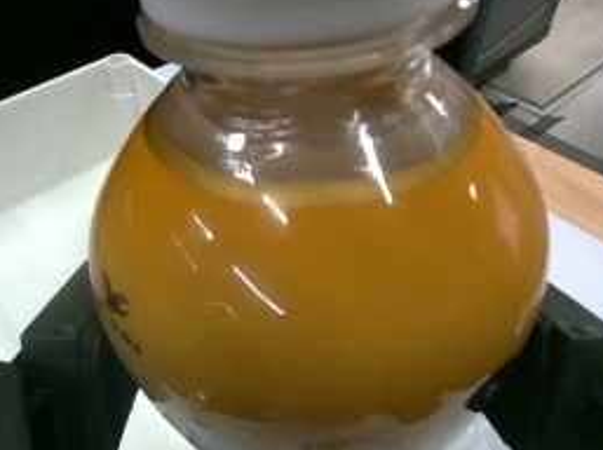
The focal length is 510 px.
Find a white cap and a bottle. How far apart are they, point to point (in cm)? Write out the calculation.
White cap: pixel (240, 12), depth ≈ 5.3 cm
Bottle: pixel (320, 233), depth ≈ 5.8 cm
Offset in the image plane ≈ 2.4 cm
Depth offset = 5.8 - 5.3 = 0.5 cm
Straight-line distance = √(offset in the image plane² + depth offset²) = √(2.4² + 0.5²) = 2.5 cm
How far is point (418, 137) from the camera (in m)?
0.062
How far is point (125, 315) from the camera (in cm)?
6.6
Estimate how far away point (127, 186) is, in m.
0.069
